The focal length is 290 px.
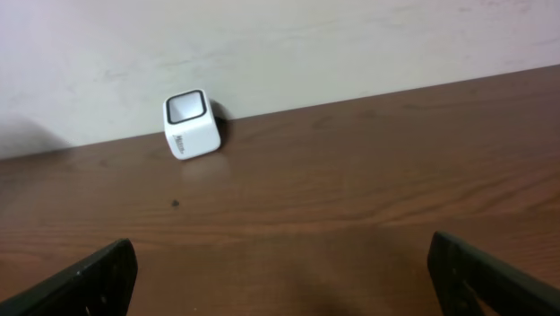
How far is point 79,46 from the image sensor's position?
1.838 feet

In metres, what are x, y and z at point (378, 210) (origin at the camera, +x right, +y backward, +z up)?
(0.110, -0.325, -0.058)

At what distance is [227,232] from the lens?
0.345 meters

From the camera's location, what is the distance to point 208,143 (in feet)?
1.644

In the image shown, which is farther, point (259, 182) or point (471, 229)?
point (259, 182)

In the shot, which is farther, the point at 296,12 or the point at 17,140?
the point at 17,140

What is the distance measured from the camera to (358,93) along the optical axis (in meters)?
0.569

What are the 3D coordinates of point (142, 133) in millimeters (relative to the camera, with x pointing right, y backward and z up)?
(-313, -658, 56)

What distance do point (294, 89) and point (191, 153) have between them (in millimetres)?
234

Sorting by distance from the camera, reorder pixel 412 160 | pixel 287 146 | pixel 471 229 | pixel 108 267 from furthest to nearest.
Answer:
pixel 287 146, pixel 412 160, pixel 471 229, pixel 108 267

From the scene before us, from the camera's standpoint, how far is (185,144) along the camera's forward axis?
495 mm

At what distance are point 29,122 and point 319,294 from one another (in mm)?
774

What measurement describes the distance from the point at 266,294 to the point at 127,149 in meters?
0.488

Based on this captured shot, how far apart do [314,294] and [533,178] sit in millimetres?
272

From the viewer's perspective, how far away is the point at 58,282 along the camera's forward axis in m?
0.069

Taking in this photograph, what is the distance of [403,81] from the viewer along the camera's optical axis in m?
0.549

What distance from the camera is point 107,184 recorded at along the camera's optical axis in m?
0.504

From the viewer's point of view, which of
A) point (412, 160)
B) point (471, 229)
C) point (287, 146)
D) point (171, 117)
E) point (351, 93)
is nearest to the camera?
point (471, 229)

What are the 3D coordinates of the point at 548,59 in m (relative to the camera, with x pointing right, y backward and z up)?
(0.470, -0.509, 0.172)

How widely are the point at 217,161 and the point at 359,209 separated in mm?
258

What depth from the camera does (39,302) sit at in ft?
0.199

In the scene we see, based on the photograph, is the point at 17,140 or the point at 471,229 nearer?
the point at 471,229

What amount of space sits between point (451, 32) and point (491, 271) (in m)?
0.549
